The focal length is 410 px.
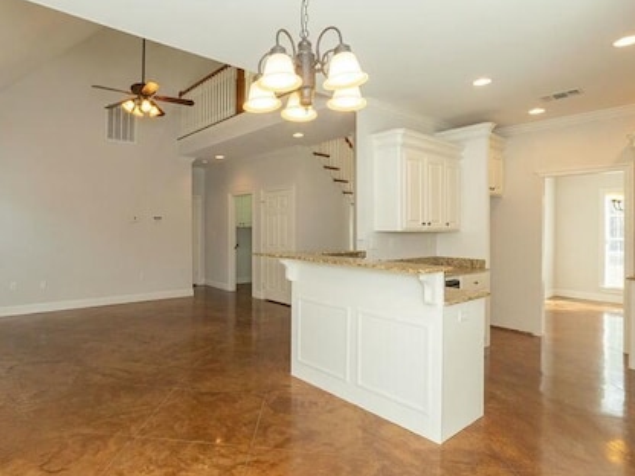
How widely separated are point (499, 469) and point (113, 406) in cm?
266

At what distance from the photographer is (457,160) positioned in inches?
214

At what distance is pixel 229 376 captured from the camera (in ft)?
12.4

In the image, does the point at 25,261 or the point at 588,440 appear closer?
the point at 588,440

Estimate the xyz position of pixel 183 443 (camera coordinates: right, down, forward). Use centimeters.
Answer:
(-88, 133, 258)

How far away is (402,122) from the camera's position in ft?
16.7

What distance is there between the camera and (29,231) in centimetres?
578

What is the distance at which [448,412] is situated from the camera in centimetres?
295

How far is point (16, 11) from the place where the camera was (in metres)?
2.93

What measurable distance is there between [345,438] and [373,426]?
290mm

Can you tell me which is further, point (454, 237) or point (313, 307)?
point (454, 237)

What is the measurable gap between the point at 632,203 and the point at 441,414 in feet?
12.4

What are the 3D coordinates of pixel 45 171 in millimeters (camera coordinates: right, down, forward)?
(-4320, -1053, 5872)

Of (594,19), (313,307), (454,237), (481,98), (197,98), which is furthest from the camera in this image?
(197,98)

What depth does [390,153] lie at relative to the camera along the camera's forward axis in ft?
15.1

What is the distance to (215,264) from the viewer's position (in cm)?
895

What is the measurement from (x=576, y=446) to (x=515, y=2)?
111 inches

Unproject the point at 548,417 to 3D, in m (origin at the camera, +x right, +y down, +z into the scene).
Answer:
(1.65, 1.31, 3.34)

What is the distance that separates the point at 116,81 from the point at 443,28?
5799mm

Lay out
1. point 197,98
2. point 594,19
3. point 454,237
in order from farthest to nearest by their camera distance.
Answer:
point 197,98 > point 454,237 > point 594,19

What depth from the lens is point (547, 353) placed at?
502cm

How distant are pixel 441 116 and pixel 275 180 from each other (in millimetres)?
3201

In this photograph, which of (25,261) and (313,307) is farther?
(25,261)
